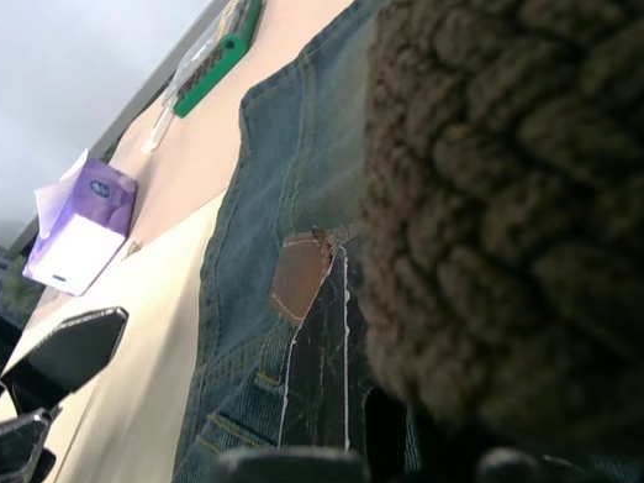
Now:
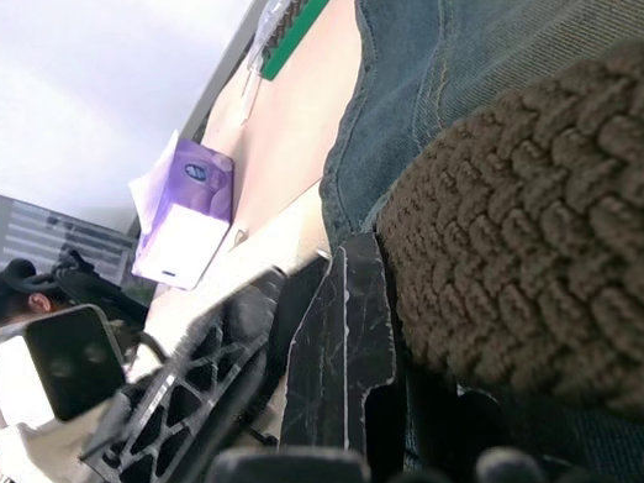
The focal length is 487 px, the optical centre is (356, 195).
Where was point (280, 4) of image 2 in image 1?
[199, 55]
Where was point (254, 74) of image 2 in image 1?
[168, 110]
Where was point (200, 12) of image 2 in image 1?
[125, 44]
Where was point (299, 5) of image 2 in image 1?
[213, 60]
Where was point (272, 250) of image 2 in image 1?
[159, 258]
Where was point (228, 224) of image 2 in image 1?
[124, 237]
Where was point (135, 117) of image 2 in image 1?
[41, 131]
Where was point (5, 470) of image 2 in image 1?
out of view
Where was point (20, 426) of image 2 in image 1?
out of view
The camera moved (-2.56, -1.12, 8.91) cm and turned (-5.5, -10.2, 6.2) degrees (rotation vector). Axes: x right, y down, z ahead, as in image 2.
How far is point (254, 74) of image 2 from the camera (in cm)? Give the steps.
Same point in image 1: (168, 110)
Lens distortion: small
Without the rotation = (168, 110) rotated by (5.5, 10.2, -6.2) degrees = (249, 82)
Disparity in y = 82 - 74 = 8 px, too small to triangulate
Depth ≈ 56.6 cm
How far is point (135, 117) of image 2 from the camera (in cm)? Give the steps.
Same point in image 1: (41, 131)
Lens distortion: small
Without the rotation = (41, 131) rotated by (5.5, 10.2, -6.2) degrees = (142, 118)
Disparity in x = 142 - 135 = 7 px, too small to triangulate
Depth ≈ 101.4 cm
